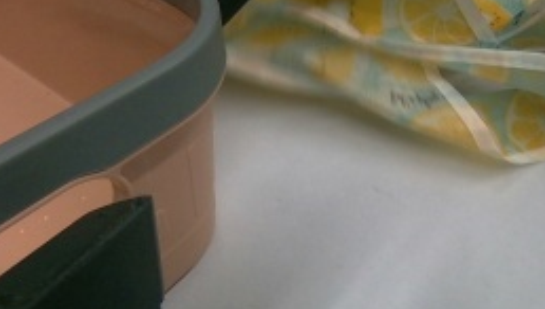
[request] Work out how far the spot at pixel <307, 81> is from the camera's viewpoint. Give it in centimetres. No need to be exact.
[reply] 24 centimetres
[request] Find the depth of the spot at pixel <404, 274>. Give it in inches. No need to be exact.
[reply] 7 inches
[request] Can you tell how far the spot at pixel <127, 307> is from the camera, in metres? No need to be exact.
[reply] 0.08 metres
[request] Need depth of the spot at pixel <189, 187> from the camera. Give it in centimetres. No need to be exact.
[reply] 14 centimetres
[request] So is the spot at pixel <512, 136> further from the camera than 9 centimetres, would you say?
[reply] yep
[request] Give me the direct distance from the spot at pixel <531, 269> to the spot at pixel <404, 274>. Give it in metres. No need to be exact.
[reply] 0.05 metres
